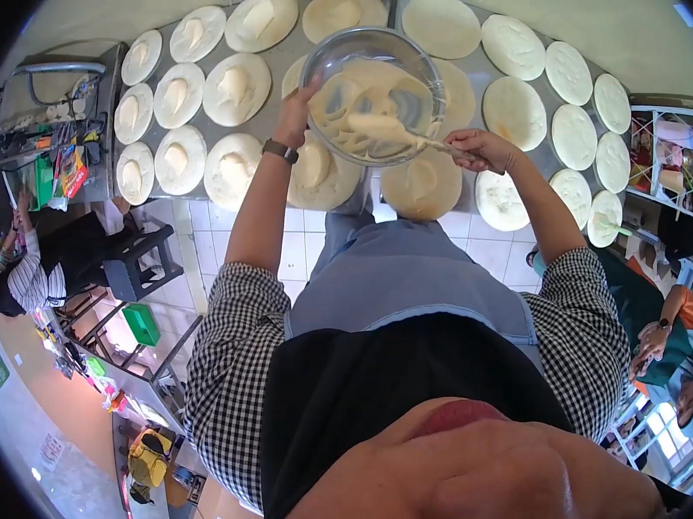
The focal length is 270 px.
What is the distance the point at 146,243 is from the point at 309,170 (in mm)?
1586

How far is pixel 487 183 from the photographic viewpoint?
1.868 feet

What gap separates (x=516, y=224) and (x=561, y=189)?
0.615ft

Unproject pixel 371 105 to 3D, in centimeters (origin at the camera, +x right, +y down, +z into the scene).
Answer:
(4.5, -29.7, 44.9)

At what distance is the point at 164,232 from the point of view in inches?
57.62

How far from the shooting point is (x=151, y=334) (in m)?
1.853

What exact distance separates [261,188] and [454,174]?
0.440m

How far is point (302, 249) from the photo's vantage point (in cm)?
142.6

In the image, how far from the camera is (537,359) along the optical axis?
0.564 feet

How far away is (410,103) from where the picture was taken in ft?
1.498

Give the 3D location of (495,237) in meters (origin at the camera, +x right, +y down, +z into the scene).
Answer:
(0.833, -0.124, 1.321)

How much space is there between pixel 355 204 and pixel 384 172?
0.344 ft

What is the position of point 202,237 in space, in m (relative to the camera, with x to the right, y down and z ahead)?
(-0.912, -0.136, 1.497)

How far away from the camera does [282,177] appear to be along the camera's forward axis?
371 millimetres

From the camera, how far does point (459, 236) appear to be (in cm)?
134.8

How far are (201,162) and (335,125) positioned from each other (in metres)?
0.407

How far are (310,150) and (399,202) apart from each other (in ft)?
0.789

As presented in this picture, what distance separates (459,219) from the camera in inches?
51.96
